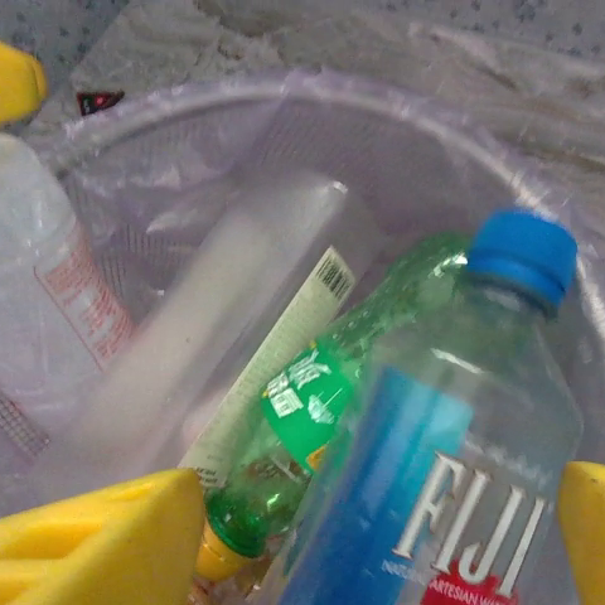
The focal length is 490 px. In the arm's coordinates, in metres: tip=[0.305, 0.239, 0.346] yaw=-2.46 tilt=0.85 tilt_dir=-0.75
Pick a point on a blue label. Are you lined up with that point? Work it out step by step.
Blue label: pixel (412, 422)
Going straight down, the gripper lands at: (395, 492)
Offset right in the picture ≈ 0.005 m
Offset up in the picture ≈ 0.015 m
Picture right, in the arm's axes = (cos(yaw), sin(yaw)) = (cos(-2.46), sin(-2.46)) = (-0.777, -0.630)
Picture up, in the arm's axes = (-sin(yaw), cos(yaw)) = (0.630, -0.777)
Move = offset right × picture right + offset up × picture up = 0.005 × (-0.777, -0.630) + 0.015 × (0.630, -0.777) = (0.006, -0.015) m
Target = tip + move = (0.305, 0.239) + (0.006, -0.015) = (0.311, 0.224) m
Length of the move = √(0.006² + (-0.015)²) = 0.016 m
Lined up (within 0.02 m)? 0.016 < 0.02, so yes
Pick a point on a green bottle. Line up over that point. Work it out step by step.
Green bottle: pixel (282, 437)
Going straight down, the gripper lands at: (395, 492)
Offset right in the picture ≈ -0.045 m
Offset up in the picture ≈ 0.020 m
Picture right, in the arm's axes = (cos(yaw), sin(yaw)) = (cos(-2.46), sin(-2.46)) = (-0.777, -0.630)
Picture up, in the arm's axes = (-sin(yaw), cos(yaw)) = (0.630, -0.777)
Move = offset right × picture right + offset up × picture up = -0.045 × (-0.777, -0.630) + 0.020 × (0.630, -0.777) = (0.048, 0.013) m
Target = tip + move = (0.305, 0.239) + (0.048, 0.013) = (0.353, 0.252) m
Length of the move = √(0.048² + 0.013²) = 0.050 m
Lined up before the move (within 0.02 m)? 0.050 ≥ 0.02, so no
